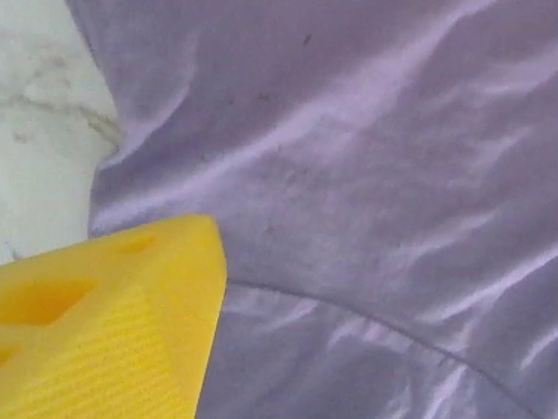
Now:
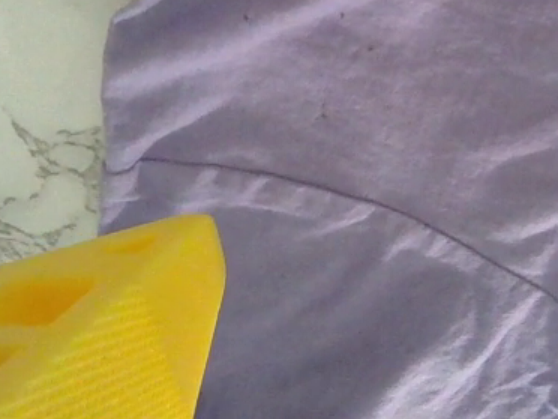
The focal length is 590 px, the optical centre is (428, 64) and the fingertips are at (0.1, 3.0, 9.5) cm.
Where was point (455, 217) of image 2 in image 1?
[385, 304]
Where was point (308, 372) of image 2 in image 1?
out of view
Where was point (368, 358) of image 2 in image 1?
out of view
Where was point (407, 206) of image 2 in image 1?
[344, 298]
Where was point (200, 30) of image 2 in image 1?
[166, 170]
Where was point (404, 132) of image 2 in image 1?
[336, 237]
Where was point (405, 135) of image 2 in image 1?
[338, 240]
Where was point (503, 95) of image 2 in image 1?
[415, 200]
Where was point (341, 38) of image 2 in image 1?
[280, 166]
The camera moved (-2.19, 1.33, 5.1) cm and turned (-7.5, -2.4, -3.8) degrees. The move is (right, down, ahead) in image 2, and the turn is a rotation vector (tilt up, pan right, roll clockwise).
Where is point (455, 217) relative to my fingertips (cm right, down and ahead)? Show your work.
In image 1: (385, 304)
Lens distortion: small
Without the rotation = (385, 304) rotated by (7.5, 2.4, 3.8) degrees = (398, 215)
Disparity in x = 398 − 455 = -57 px
Pixels from centre = 398 − 428 = -30 px
Depth = (focal length × move right − pixels from centre × move ahead) / disparity = (590 × (-2.19) − (-30) × 5.1) / (-57) = (-1292.1 − (-153)) / (-57) = -1139.1 / (-57) = 20.0 cm
Right of the camera = (x − centre x) × depth / focal length = (455 − 428) × 20.0 / 590 = 0.9 cm
Down from the camera = (y − centre y) × depth / focal length = (217 − 64) × 20.0 / 590 = 5.2 cm
From the fingertips = (right, down, depth) − fingertips = (0.9, 5.2, 20.0) − (0.1, 3.0, 9.5) = (0.8, 2.2, 10.5) cm
Is that point where the fingertips would close? no
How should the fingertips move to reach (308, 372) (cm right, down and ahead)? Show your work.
In image 1: out of view, so can't triangulate
Depth by eye ≈ 20.4 cm
Right of the camera = (x − centre x) × depth / focal length = (308 − 428) × 20.4 / 590 = -4.1 cm
Down from the camera = (y − centre y) × depth / focal length = (372 − 64) × 20.4 / 590 = 10.6 cm
From the fingertips = (right, down, depth) − fingertips = (-4.1, 10.6, 20.4) − (0.1, 3.0, 9.5) = (-4.2, 7.6, 10.9) cm
Is that point where the fingertips would close? no
